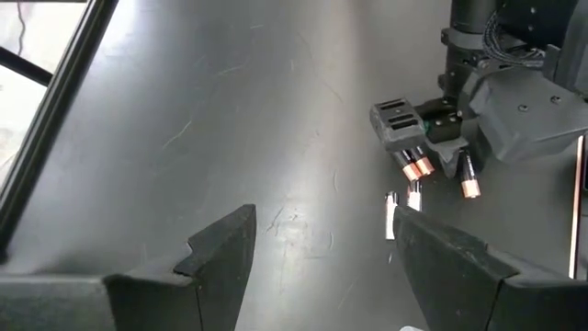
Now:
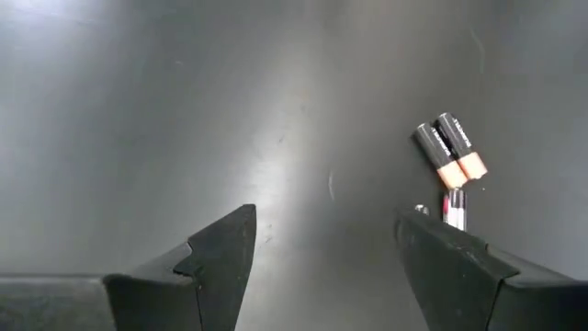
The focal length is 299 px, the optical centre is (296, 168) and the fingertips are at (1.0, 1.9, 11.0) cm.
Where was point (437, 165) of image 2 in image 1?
[402, 165]
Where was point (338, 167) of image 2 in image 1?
[340, 168]
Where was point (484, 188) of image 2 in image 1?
[435, 181]
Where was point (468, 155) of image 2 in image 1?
[421, 159]
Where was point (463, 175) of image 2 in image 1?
[418, 171]
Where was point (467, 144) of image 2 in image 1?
[420, 153]
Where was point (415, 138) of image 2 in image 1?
[390, 149]
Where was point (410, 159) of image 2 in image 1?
[386, 163]
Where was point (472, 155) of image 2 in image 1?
[424, 159]
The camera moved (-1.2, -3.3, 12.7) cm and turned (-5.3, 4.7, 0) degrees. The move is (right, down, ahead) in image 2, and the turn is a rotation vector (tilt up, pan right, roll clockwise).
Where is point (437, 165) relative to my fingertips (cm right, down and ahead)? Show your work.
Match in image 1: (402, 165)
Lens distortion: small
With the camera's turn undone = (402, 165) rotated by (5.3, -4.7, 0) degrees = (376, 138)
Parallax in x = 376 - 437 = -61 px
Pixels from centre = 376 - 296 = 80 px
Depth = (focal length × move right - pixels from centre × move ahead) / parallax = (299 × (-1.2) - 80 × 12.7) / (-61) = (-358.8 - 1016) / (-61) = -1374.8 / (-61) = 22.5 cm
Right of the camera ≈ 10.8 cm
Down from the camera ≈ -0.3 cm
Offset = (right, down, depth) - fingertips = (10.8, -0.3, 22.5) - (1.0, 1.9, 11.0) = (9.8, -2.2, 11.5) cm
If I closed now, would that point be between the fingertips? no
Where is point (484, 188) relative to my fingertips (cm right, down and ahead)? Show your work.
Match in image 1: (435, 181)
Lens distortion: small
With the camera's turn undone = (435, 181) rotated by (5.3, -4.7, 0) degrees = (406, 153)
Parallax in x = 406 - 484 = -78 px
Pixels from centre = 406 - 296 = 110 px
Depth = (focal length × move right - pixels from centre × move ahead) / parallax = (299 × (-1.2) - 110 × 12.7) / (-78) = (-358.8 - 1397) / (-78) = -1755.8 / (-78) = 22.5 cm
Right of the camera ≈ 14.3 cm
Down from the camera ≈ 1.5 cm
Offset = (right, down, depth) - fingertips = (14.3, 1.5, 22.5) - (1.0, 1.9, 11.0) = (13.3, -0.4, 11.5) cm
If I closed now, would that point be between the fingertips? no
